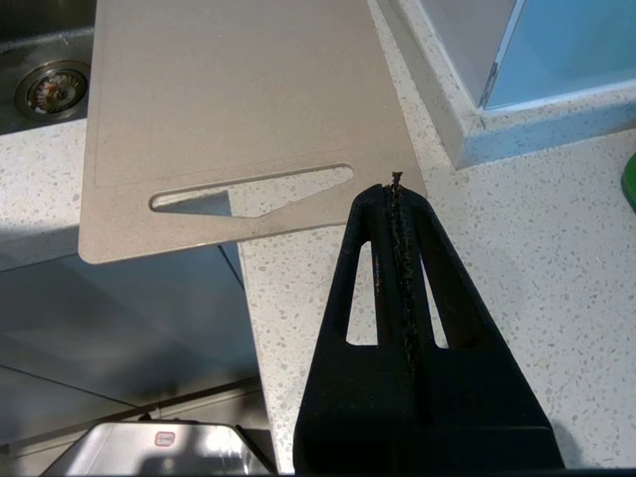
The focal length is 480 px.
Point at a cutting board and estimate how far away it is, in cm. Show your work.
Position in the image: (243, 90)
Opposite edges: (89, 107), (400, 107)
Apparent span = 400 − 89 = 311 px
Real span ≈ 25.5 cm
Distance = focal length × real span ÷ apparent span = 480 × 25.5 ÷ 311 = 39.4 cm
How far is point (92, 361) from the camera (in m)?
0.62
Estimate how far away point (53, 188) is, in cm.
35.9
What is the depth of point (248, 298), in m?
0.32
